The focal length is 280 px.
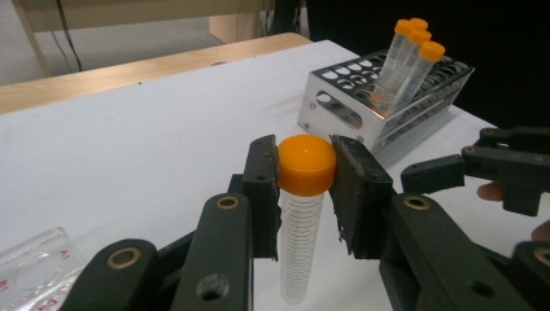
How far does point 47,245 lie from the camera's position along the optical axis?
0.139 meters

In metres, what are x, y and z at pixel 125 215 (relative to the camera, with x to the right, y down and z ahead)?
(-0.127, 0.051, 0.237)

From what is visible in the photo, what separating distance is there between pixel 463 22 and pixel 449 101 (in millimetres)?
631

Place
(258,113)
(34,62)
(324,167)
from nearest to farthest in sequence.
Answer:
(324,167)
(258,113)
(34,62)

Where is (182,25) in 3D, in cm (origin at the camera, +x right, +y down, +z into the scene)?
(-74.9, -105.6, 227.0)

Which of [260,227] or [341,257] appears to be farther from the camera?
[341,257]

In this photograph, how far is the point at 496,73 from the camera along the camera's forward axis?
0.822m

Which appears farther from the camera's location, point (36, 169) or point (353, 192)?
point (36, 169)

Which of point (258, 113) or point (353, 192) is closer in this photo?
point (353, 192)

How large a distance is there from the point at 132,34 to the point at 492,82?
215.7 centimetres

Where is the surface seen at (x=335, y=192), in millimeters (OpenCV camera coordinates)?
(21, 13, 96)

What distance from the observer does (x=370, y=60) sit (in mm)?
366

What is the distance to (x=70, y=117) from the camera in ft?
1.037

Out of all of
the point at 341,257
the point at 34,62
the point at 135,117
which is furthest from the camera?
the point at 34,62

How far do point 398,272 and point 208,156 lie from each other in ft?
0.837

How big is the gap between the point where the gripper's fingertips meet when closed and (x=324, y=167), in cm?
2.3

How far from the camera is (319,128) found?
33.8 cm

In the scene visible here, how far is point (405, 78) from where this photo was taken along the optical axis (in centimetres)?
32.7

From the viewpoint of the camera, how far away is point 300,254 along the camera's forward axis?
0.118 metres

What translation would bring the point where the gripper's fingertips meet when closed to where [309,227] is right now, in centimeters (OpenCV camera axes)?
(0.3, 2.5, -0.8)

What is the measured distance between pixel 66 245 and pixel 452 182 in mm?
240

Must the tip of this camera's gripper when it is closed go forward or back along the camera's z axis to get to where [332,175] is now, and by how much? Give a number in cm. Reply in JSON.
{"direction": "back", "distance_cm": 1.8}

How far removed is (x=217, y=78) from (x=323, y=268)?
311 millimetres

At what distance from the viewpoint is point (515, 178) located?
6.80 inches

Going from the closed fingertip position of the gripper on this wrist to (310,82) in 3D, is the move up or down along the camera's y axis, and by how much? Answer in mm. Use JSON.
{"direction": "up", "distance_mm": 85}

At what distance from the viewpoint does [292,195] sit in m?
0.093

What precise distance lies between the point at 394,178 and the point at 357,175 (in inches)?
10.34
